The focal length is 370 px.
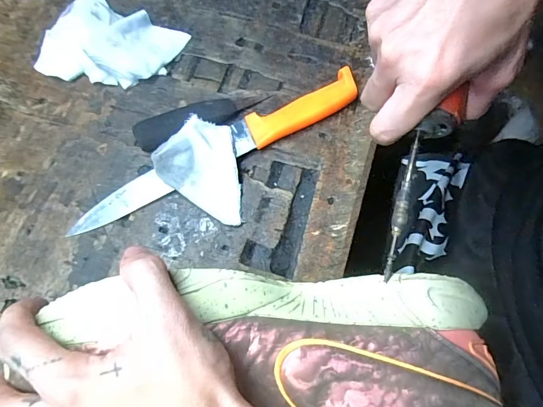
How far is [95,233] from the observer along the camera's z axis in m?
0.330

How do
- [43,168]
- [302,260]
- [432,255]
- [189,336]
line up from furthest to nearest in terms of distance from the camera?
[432,255] > [43,168] > [302,260] > [189,336]

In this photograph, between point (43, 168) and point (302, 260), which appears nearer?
point (302, 260)

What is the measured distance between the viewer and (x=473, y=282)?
0.348 metres

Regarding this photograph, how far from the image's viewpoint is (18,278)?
31.7 centimetres

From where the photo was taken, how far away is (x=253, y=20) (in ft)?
1.357

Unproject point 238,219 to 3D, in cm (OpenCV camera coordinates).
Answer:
(-3.0, 1.5, 33.1)

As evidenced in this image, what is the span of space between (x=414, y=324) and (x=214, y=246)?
0.569ft

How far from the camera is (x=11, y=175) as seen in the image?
0.353 meters

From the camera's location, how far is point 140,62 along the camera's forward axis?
14.84 inches

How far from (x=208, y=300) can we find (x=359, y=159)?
21.4 centimetres

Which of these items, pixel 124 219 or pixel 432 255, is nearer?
pixel 124 219

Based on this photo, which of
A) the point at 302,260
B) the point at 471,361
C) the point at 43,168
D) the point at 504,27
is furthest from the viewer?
the point at 43,168

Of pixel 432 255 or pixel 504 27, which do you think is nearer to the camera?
pixel 504 27

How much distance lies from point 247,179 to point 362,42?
0.196 meters

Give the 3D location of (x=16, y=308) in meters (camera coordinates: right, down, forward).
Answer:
(-0.135, 0.056, 0.197)

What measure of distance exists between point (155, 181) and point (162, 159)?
3.0 centimetres

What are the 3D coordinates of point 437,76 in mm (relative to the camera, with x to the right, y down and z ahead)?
(88, -67, 198)

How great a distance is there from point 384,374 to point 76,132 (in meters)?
0.342

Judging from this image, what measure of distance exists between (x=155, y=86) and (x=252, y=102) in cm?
10.2

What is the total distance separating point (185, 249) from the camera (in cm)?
32.4

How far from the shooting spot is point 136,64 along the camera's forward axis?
1.228 feet

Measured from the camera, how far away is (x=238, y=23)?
410 millimetres
